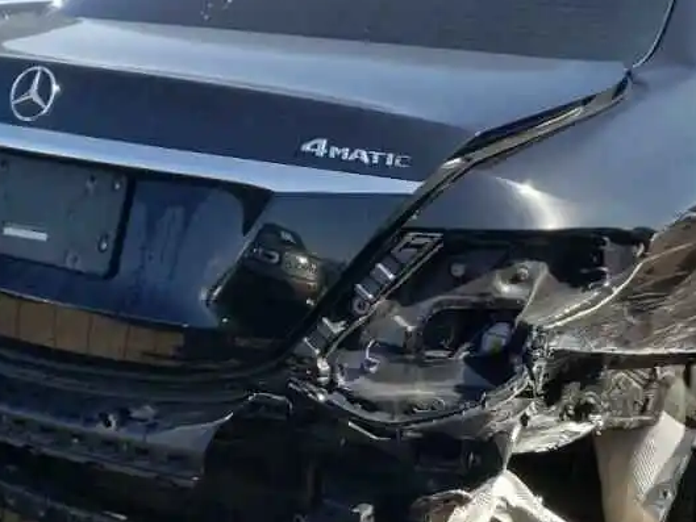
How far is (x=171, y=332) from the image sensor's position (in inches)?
82.4

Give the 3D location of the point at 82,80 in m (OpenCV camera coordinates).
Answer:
(-0.43, -0.29, 2.26)

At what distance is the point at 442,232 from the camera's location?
201cm

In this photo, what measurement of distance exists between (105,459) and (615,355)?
788mm

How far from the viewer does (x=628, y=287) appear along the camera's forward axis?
216cm

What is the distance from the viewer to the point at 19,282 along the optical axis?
7.32 ft

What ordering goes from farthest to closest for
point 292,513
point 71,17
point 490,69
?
point 71,17 > point 490,69 > point 292,513

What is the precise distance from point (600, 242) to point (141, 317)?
70cm

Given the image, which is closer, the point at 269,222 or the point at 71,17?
the point at 269,222

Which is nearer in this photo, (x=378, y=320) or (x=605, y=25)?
(x=378, y=320)

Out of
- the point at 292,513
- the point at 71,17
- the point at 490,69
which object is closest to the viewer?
the point at 292,513

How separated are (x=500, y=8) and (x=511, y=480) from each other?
1.01 metres

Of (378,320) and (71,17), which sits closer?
(378,320)

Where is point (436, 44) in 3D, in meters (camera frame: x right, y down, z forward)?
(0.16, -0.40, 2.62)

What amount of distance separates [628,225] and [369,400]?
517mm

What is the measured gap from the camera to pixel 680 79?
249 cm

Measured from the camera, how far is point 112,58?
2.40m

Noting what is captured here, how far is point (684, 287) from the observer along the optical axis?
7.55 ft

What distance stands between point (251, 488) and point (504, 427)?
0.37 meters

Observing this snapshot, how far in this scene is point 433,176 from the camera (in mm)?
2027

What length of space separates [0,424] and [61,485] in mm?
149

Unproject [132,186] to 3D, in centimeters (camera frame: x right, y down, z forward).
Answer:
(-33, -12, 215)

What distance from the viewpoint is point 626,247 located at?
2.15 meters
